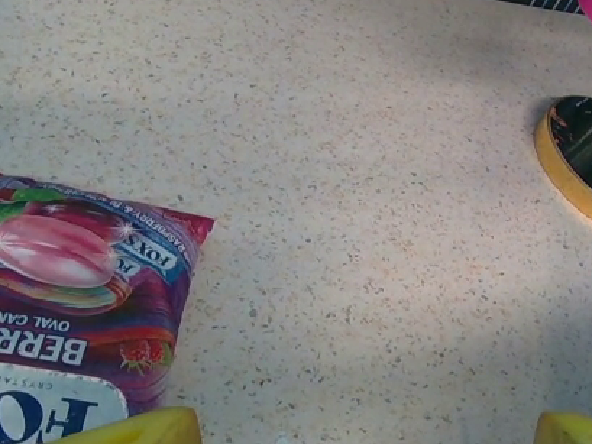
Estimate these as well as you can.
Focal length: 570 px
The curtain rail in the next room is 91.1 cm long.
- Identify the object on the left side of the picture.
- It is a purple packet of Fox's berry-flavoured candies.
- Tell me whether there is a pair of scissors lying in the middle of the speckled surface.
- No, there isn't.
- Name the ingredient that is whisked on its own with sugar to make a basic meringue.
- Egg whites
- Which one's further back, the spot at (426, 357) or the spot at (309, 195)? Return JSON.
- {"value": "spot at (309, 195)"}
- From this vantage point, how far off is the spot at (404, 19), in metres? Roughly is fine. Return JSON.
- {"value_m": 0.54}
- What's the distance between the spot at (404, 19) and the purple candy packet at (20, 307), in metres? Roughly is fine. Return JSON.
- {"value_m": 0.43}
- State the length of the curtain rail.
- 91.1 cm
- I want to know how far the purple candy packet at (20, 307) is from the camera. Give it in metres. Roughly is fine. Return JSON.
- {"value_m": 0.25}
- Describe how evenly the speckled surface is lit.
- Unevenly, with brighter and shadowed patches.
